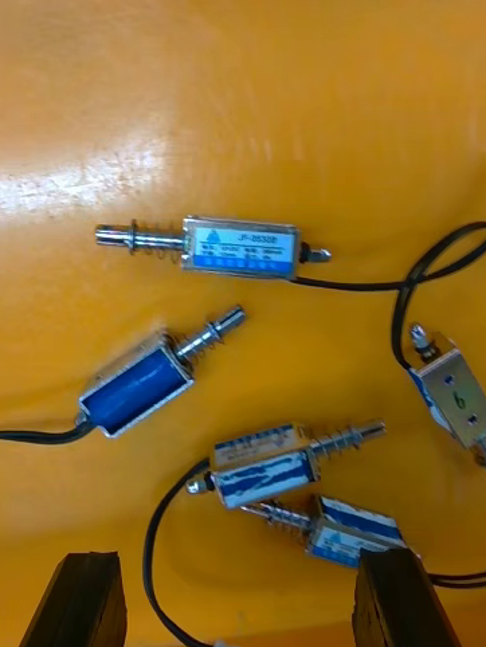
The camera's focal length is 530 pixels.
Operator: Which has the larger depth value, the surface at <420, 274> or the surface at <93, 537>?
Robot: The surface at <93, 537>
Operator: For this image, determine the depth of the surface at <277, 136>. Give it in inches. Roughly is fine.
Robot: 6 inches
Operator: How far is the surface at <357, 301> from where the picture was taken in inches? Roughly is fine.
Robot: 6 inches
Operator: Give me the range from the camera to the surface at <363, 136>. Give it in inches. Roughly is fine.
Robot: 6 inches
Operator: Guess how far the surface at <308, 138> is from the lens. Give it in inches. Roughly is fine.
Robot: 6 inches
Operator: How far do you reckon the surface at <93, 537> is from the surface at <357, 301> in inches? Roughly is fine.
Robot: 4 inches
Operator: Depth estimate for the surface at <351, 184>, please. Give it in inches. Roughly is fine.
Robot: 6 inches
